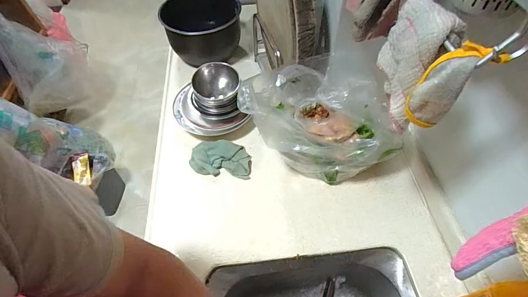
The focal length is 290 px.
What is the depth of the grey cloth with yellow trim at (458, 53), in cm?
33.6
